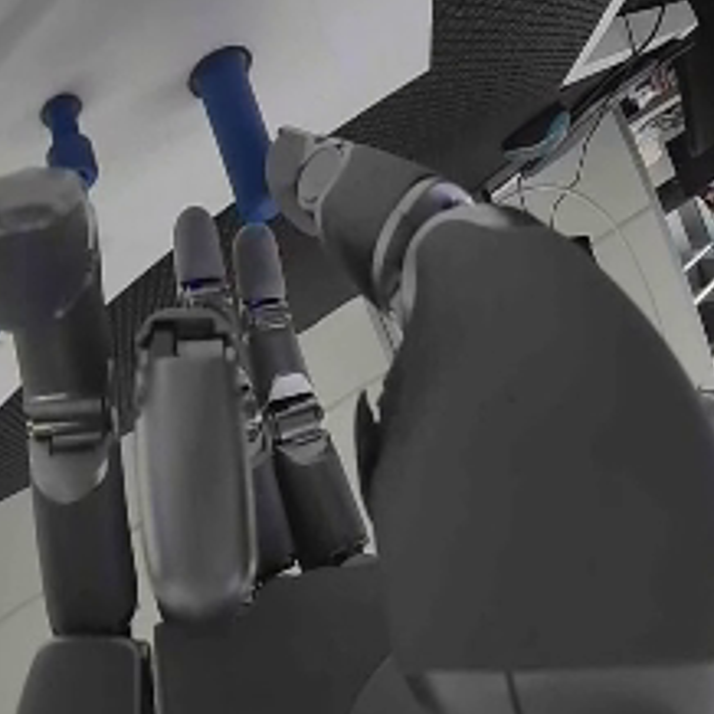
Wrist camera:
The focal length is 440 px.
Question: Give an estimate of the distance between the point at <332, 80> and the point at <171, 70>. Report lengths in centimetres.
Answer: 8 cm or so.

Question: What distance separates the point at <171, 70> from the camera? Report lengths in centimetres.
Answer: Roughly 12 cm from the viewpoint.

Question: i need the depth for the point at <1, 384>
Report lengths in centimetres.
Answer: About 27 cm from the camera.

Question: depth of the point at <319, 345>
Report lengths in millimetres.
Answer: Close to 1583 mm.

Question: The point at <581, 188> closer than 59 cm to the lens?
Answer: no

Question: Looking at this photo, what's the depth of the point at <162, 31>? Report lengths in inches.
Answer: It's roughly 4 in from the lens.

